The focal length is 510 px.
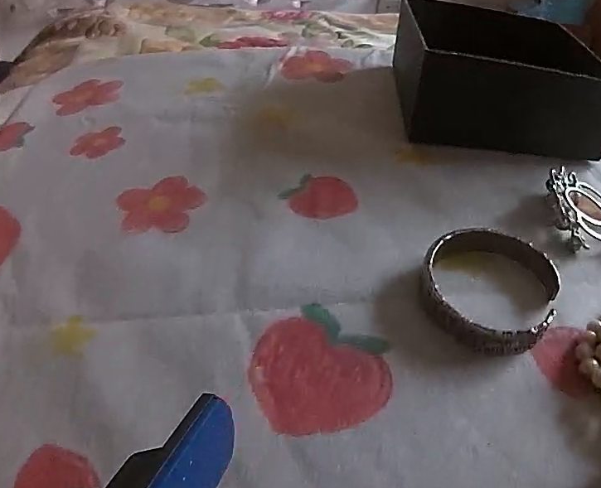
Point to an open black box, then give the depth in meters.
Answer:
[506, 86], 0.251 meters

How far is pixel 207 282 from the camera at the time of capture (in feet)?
0.66

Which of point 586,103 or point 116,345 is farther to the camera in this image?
point 586,103

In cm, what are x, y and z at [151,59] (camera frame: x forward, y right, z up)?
(37.7, -12.5, 14.4)

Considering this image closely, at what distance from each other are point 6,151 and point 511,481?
1.044 feet

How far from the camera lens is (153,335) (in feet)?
0.59

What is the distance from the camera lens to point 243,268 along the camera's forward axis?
20.7 centimetres

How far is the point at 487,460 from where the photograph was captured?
142 millimetres

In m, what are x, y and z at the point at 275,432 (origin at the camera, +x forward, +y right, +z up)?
(0.152, -0.010, -0.058)

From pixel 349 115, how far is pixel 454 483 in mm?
228

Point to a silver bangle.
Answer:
(490, 290)

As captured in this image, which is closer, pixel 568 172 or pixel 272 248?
pixel 272 248

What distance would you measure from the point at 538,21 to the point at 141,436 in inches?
14.63

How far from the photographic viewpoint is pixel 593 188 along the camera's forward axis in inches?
10.12

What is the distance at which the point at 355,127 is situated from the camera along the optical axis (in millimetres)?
297

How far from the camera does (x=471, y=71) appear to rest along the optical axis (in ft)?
0.81

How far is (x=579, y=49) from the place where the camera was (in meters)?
0.30

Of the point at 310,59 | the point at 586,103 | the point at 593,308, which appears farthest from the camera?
the point at 310,59

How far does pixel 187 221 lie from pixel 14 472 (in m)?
0.13

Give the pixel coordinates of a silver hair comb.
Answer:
[582, 210]
